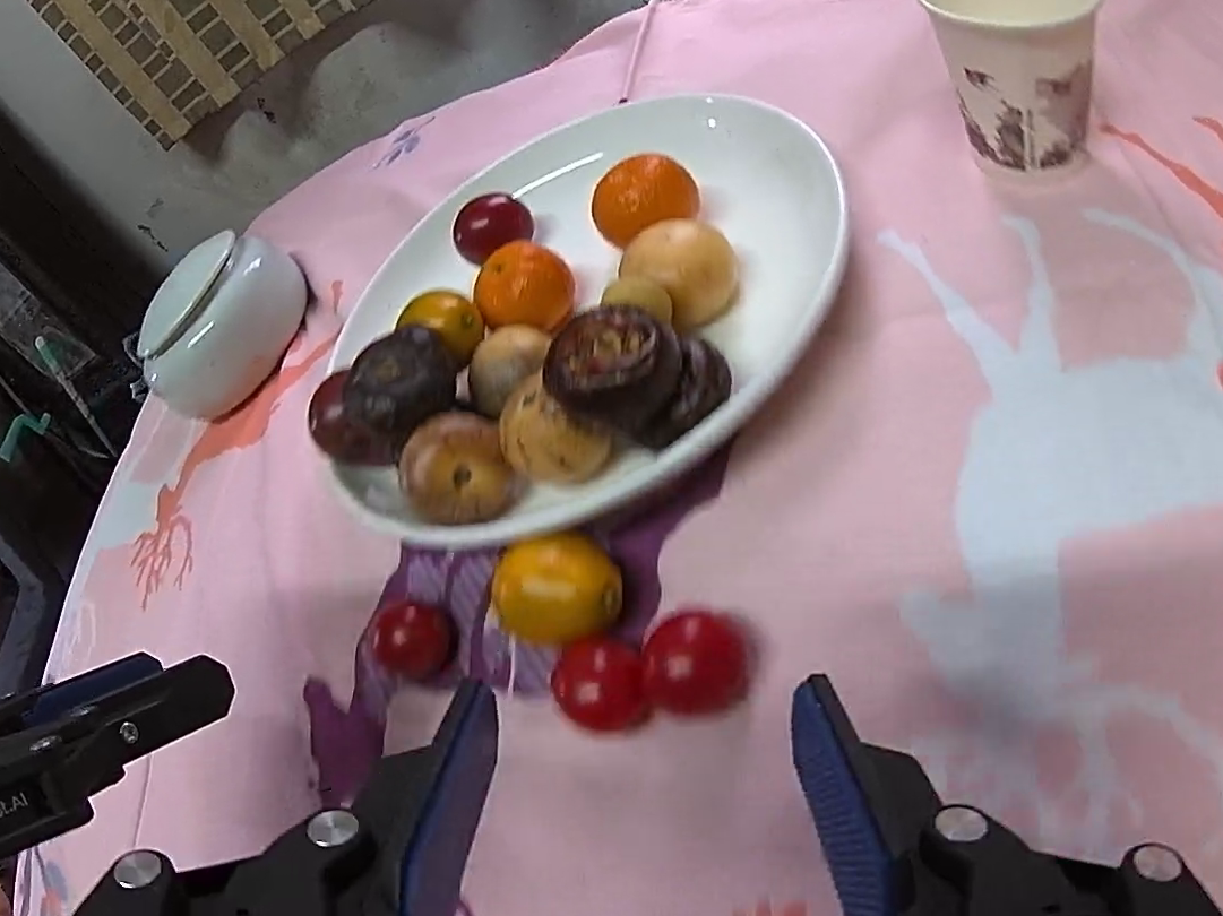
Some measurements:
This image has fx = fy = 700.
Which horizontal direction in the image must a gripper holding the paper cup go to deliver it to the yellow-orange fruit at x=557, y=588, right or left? left
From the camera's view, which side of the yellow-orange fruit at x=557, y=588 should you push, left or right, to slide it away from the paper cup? right
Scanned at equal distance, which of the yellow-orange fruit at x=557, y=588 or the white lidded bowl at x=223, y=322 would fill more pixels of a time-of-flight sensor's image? the white lidded bowl
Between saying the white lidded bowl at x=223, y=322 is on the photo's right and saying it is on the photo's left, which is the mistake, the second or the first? the first
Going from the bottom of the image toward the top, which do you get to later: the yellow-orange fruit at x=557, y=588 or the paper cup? the paper cup
